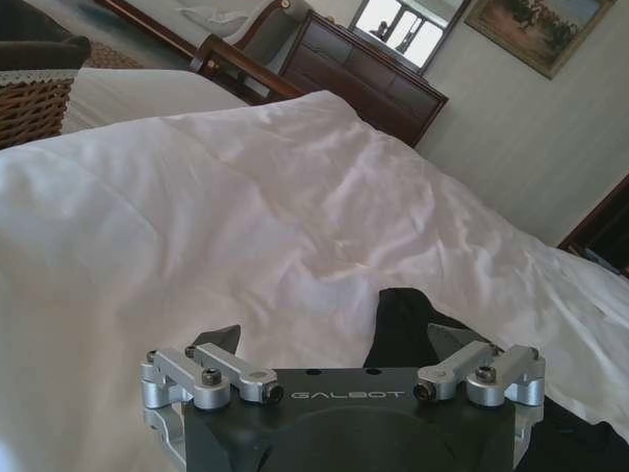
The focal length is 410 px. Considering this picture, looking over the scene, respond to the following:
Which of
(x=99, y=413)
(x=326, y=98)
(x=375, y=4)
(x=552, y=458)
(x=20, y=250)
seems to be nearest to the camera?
(x=99, y=413)

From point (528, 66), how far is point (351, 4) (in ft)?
4.692

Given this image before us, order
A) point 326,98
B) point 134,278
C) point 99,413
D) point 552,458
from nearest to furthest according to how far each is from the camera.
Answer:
point 99,413 → point 134,278 → point 552,458 → point 326,98

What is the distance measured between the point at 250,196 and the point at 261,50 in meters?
2.820

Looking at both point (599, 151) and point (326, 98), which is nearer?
point (326, 98)

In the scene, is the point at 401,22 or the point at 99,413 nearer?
the point at 99,413

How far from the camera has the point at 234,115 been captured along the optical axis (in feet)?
2.298

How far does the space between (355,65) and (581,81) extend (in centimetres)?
173.0

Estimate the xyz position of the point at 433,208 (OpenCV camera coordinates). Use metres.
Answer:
(0.272, -0.062, 0.939)

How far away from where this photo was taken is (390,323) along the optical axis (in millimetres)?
416

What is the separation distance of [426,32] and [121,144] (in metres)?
3.286

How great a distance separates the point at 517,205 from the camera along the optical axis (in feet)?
11.411

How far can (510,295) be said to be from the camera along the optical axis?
73.6cm

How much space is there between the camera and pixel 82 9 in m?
2.978

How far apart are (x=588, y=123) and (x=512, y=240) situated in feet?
8.418

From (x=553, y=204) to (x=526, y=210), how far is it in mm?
212

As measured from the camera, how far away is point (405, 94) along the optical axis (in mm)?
2901

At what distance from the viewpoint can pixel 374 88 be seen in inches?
115.20

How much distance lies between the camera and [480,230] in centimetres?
108.6

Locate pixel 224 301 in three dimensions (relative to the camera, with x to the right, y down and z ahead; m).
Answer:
(-0.073, 0.053, 0.334)

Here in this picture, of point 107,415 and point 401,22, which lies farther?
point 401,22

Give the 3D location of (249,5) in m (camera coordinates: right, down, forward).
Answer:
(-0.496, -1.758, 3.126)

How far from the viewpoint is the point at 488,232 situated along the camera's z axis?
1132 mm
